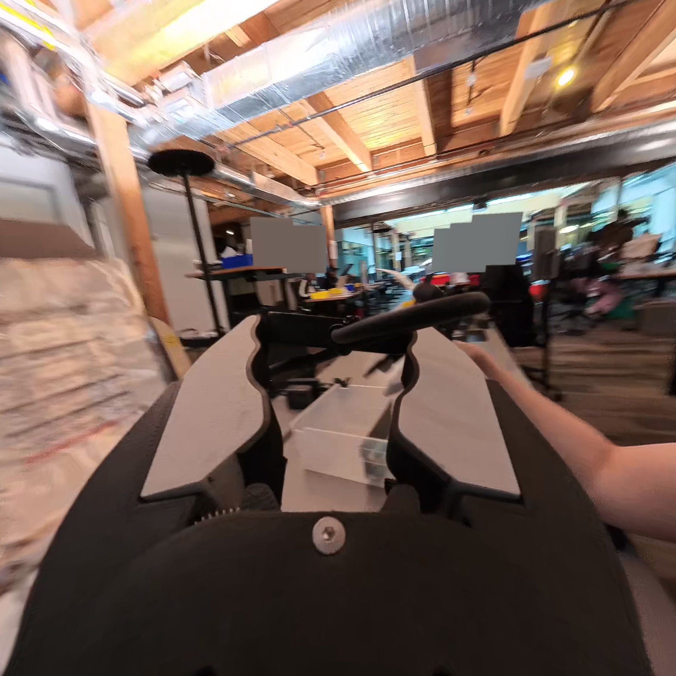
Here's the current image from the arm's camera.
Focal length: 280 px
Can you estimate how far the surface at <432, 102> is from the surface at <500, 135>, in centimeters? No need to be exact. ~151 centimeters
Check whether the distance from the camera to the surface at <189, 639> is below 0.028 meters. no
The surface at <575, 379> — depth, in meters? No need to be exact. ~2.42 meters
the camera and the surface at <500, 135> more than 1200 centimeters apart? no
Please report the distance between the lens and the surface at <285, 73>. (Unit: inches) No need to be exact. ~85 inches
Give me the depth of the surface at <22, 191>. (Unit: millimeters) ~2931 millimeters
